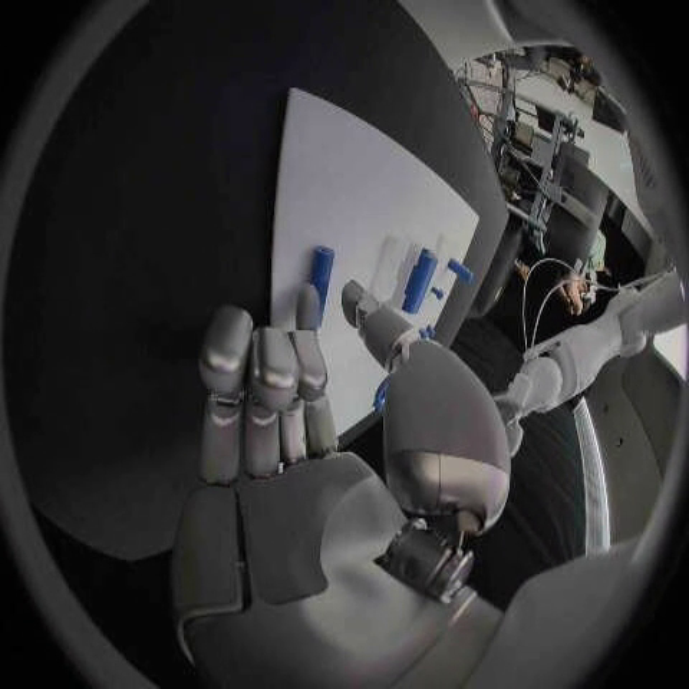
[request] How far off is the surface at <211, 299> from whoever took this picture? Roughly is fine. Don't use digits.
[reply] Eleven centimetres.
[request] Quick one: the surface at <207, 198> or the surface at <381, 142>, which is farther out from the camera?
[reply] The surface at <381, 142>.
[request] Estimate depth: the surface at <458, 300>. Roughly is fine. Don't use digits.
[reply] Forty-six centimetres.
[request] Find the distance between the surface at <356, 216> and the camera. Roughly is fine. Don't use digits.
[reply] Thirteen centimetres.
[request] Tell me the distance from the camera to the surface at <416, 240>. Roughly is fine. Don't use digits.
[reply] Nineteen centimetres.
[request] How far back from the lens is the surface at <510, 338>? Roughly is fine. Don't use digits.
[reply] Two hundred two centimetres.
